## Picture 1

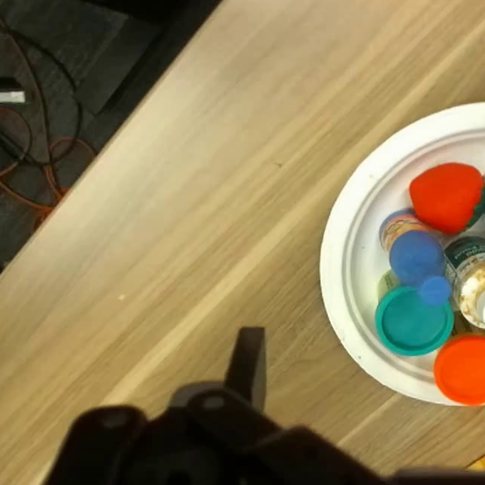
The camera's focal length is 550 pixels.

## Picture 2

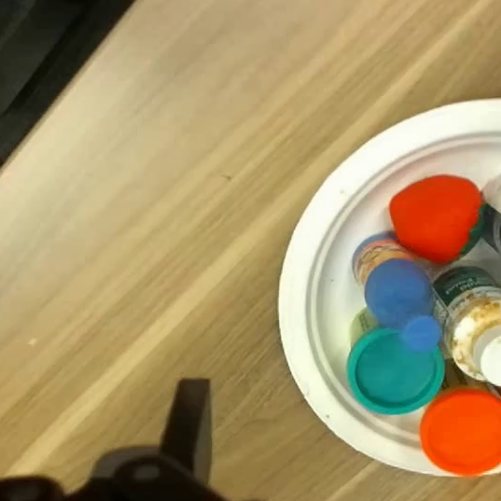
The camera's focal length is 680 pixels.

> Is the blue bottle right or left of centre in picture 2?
right
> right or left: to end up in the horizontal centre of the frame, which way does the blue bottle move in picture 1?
left
